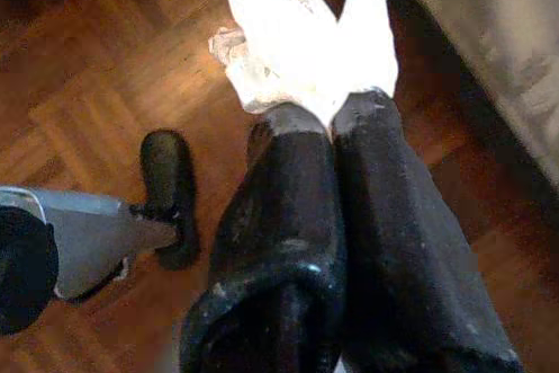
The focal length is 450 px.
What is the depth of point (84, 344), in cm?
69.2
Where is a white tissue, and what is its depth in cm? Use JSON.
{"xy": [297, 55], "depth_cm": 8.8}
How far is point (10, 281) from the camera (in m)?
0.302
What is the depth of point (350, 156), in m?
0.068
